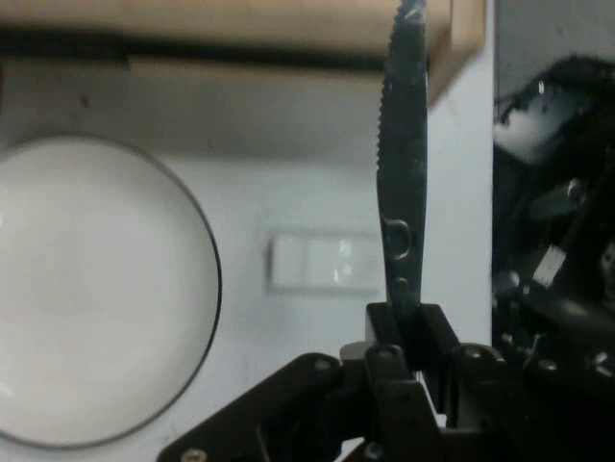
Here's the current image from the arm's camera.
1. farther from camera: point (x=199, y=105) than point (x=357, y=34)?
Yes
2. What depth does the camera see point (x=214, y=97) at?
Roughly 38.0 cm
3. Ranking point (x=520, y=66) and point (x=181, y=103) by distance from the camera, which comes out farther?
Point (x=520, y=66)
4. From this vantage point, how far off is point (x=65, y=113)?
Roughly 37.5 cm
5. What's the distance to point (x=77, y=143) from the camera position?
Roughly 35.1 cm
